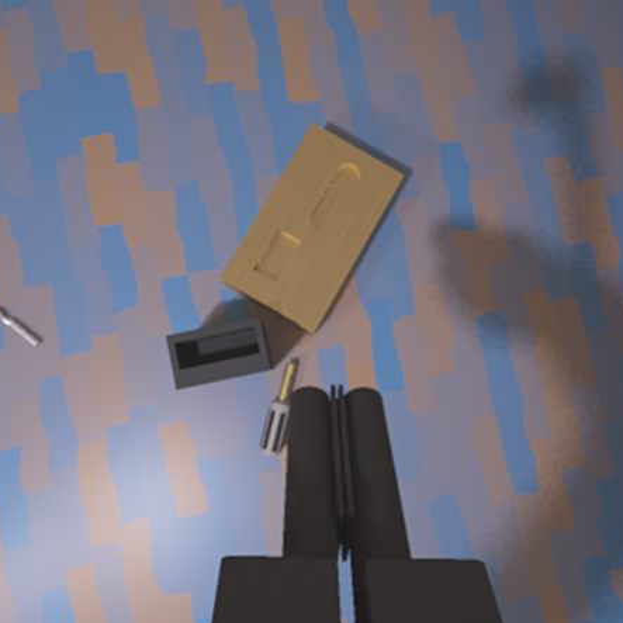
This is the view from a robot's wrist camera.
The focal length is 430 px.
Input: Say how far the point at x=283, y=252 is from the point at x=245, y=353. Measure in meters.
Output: 0.09 meters.
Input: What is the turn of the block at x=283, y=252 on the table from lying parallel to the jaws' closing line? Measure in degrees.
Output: 61°.
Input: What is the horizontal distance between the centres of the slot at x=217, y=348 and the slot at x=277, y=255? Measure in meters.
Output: 0.09 meters.
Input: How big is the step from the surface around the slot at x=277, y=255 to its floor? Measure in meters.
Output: 0.01 meters.
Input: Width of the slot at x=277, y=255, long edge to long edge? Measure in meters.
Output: 0.02 meters.
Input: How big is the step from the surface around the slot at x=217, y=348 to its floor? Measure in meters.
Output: 0.03 meters.
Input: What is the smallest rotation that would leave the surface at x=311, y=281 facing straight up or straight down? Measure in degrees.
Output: 0°.
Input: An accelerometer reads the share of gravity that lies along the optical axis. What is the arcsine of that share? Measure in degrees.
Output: 82°.
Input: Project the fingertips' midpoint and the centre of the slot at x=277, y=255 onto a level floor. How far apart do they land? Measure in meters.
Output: 0.11 meters.
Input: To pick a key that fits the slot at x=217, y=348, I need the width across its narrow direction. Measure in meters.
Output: 0.02 meters.
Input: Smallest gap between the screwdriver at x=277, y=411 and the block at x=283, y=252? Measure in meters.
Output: 0.03 meters.
